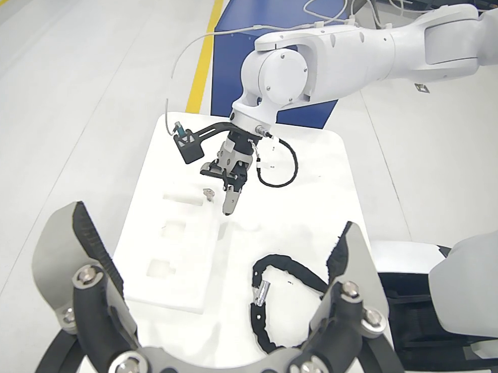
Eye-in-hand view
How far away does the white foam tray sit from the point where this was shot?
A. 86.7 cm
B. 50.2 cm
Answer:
B. 50.2 cm
